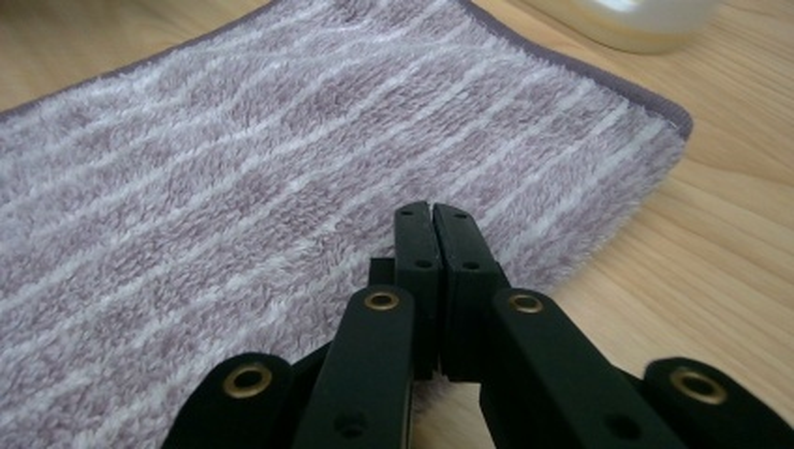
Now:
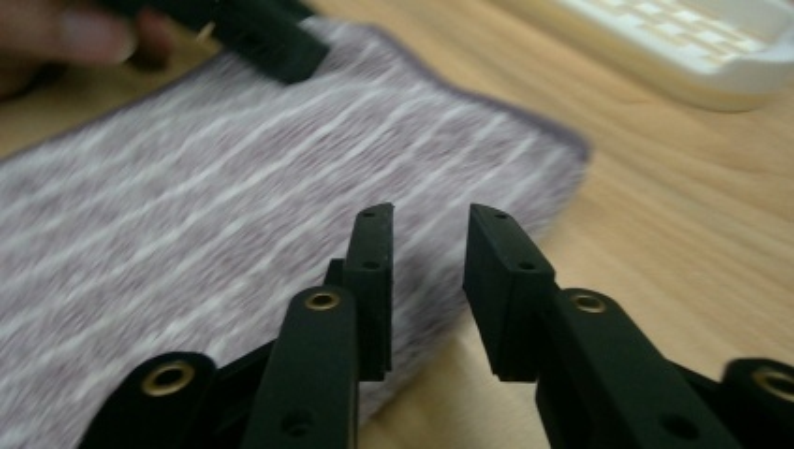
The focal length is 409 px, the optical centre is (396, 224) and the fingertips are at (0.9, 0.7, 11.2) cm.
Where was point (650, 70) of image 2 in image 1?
[568, 10]
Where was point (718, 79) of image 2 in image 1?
[632, 17]
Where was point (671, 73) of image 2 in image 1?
[588, 13]
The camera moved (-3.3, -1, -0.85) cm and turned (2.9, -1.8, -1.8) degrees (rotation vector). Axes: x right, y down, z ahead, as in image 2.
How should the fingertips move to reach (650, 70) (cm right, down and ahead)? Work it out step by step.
Match in image 1: (568, 10)
Lens distortion: small
Without the rotation = (568, 10) rotated by (-2.9, 1.8, 1.8) degrees = (585, 39)
Shift in x = 585 - 650 = -65 px
Pixels from centre = 585 - 396 = 189 px
Depth = (focal length · move right - pixels from centre · move ahead) / shift = (409 · (-3.3) - 189 · (-0.85)) / (-65) = (-1349.7 - (-160.65)) / (-65) = -1189.05 / (-65) = 18.3 cm
Right of the camera ≈ 11.5 cm
Down from the camera ≈ -7.0 cm
From the fingertips = (right, down, depth) - fingertips = (11.5, -7.0, 18.3) - (0.9, 0.7, 11.2) = (10.6, -7.7, 7.1) cm
Between the fingers? no
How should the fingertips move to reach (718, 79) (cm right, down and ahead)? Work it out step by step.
Match in image 1: (632, 17)
Lens distortion: small
Without the rotation = (632, 17) rotated by (-2.9, 1.8, 1.8) degrees = (650, 46)
Shift in x = 650 - 718 = -68 px
Pixels from centre = 650 - 396 = 254 px
Depth = (focal length · move right - pixels from centre · move ahead) / shift = (409 · (-3.3) - 254 · (-0.85)) / (-68) = (-1349.7 - (-215.9)) / (-68) = -1133.8 / (-68) = 16.7 cm
Right of the camera ≈ 13.3 cm
Down from the camera ≈ -6.0 cm
From the fingertips = (right, down, depth) - fingertips = (13.3, -6.0, 16.7) - (0.9, 0.7, 11.2) = (12.4, -6.7, 5.5) cm
Between the fingers? no
